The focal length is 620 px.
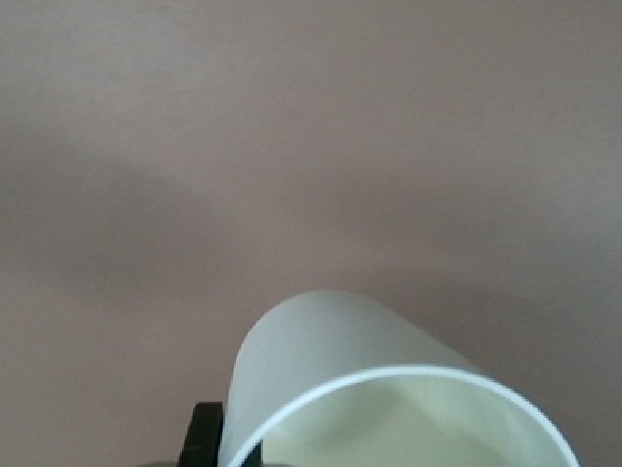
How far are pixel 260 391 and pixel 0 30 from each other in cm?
25.8

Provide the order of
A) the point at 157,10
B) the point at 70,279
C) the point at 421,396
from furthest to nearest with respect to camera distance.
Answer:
the point at 70,279, the point at 157,10, the point at 421,396

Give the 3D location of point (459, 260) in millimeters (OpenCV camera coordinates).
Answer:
(75, 14, 318)

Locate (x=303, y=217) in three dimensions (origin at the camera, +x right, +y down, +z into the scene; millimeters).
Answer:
(-5, -8, 314)

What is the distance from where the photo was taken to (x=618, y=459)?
33.6 centimetres

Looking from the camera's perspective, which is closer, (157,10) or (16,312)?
(157,10)

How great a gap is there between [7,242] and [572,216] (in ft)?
0.96

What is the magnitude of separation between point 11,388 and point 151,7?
21.9 cm

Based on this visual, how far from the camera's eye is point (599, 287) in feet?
1.05

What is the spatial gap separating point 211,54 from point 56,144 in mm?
93

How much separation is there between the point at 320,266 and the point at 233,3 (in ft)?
0.45

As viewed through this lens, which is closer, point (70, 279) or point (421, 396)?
point (421, 396)

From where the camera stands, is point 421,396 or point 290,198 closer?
point 421,396

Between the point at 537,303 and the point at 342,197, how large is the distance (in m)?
0.11

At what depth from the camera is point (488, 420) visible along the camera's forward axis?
17.3cm

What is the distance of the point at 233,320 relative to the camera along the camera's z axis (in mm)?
323

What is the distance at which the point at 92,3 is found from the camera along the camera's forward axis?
0.30m

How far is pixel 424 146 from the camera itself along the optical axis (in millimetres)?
308

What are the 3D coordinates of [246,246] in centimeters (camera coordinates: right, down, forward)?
(-3.4, 0.7, 31.6)

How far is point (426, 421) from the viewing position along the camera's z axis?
202mm

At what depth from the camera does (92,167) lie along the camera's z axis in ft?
1.01

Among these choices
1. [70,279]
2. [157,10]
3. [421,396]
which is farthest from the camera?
[70,279]

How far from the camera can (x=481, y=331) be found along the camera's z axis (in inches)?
12.76
